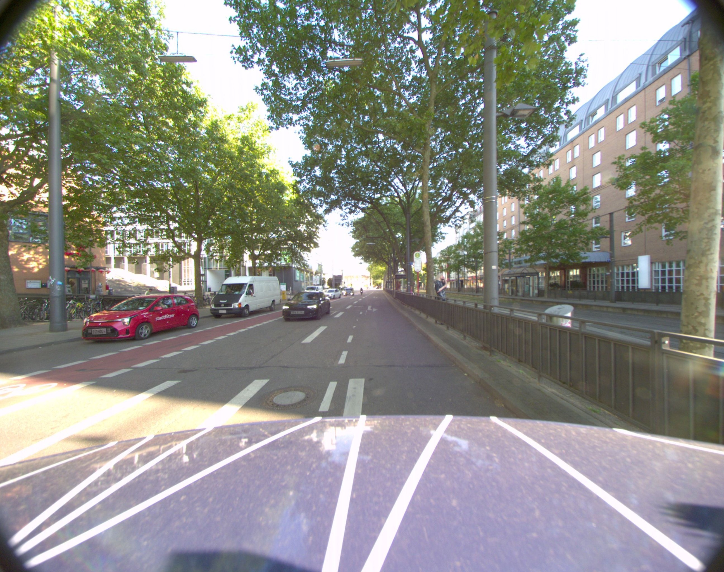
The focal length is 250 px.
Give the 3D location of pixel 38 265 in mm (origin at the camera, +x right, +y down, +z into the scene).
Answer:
(-35021, -2537, 27368)

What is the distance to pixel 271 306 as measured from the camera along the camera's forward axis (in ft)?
60.5

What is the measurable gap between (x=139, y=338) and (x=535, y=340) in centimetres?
1081

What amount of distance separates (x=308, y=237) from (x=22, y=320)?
2350 cm

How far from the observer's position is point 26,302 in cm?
1248

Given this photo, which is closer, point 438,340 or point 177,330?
point 438,340

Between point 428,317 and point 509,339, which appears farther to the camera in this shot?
point 428,317

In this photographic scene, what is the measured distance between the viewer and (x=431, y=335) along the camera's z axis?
7721 mm

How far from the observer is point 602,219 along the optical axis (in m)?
32.5

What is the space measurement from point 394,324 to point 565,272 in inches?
1605

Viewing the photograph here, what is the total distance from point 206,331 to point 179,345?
2.41 metres

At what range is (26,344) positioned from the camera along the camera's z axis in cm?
800

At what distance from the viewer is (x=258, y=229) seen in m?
27.6

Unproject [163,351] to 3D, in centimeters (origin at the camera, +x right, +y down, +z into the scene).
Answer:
(-576, 180, 733)

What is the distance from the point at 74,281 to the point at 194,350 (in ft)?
137

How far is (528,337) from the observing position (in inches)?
145

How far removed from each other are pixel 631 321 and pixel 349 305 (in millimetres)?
17840

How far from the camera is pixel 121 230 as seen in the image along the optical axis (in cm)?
2163

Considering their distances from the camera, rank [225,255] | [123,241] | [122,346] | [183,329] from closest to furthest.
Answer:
[122,346] < [183,329] < [123,241] < [225,255]

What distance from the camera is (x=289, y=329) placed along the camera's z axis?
34.7 ft

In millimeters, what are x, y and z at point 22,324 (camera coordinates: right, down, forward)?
(-14610, 1547, 10902)

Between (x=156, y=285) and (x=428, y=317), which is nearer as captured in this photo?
(x=428, y=317)

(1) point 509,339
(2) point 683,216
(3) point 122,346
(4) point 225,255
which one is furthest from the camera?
(4) point 225,255
